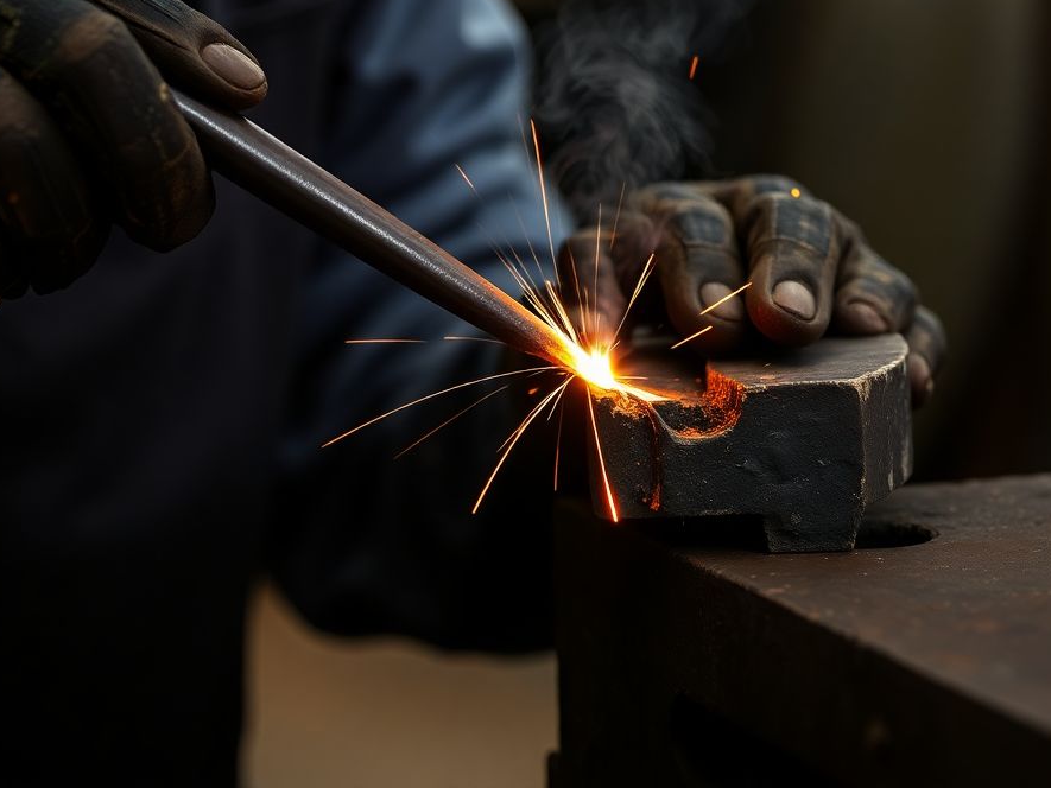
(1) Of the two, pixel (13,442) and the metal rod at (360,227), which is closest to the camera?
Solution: Between pixel (13,442) and the metal rod at (360,227), the one closer to the camera is the metal rod at (360,227).
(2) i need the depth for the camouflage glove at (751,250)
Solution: Measured from the camera, the camouflage glove at (751,250) is 95cm away.
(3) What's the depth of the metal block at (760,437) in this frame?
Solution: From the lens, the metal block at (760,437) is about 86cm away.
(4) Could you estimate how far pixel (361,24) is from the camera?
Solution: The depth of pixel (361,24) is 133cm.
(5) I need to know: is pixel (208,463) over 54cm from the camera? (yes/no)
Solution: Yes.
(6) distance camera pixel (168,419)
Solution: In camera coordinates, pixel (168,419) has a depth of 121cm.
